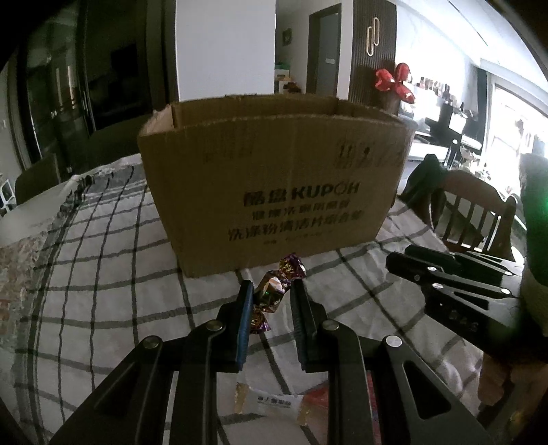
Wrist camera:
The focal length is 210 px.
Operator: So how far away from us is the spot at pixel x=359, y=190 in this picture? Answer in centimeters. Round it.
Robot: 18
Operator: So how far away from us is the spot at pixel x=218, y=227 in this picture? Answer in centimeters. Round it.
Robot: 17
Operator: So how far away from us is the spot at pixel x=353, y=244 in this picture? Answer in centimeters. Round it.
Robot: 24
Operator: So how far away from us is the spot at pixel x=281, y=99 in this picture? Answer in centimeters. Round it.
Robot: 23
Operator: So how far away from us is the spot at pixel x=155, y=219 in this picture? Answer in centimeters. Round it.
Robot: 28
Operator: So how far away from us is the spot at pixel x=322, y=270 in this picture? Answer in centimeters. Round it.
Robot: 22
